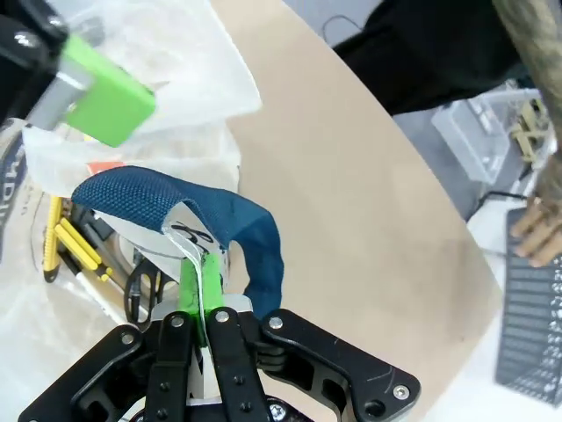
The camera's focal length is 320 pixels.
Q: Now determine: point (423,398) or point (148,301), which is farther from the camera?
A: point (423,398)
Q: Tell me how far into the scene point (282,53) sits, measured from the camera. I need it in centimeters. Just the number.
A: 35.9
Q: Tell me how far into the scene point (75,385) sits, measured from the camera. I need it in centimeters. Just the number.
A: 7.0
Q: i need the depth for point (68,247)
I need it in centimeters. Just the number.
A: 27.2
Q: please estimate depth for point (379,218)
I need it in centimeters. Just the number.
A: 40.1
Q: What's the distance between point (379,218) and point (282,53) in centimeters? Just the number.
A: 24.3
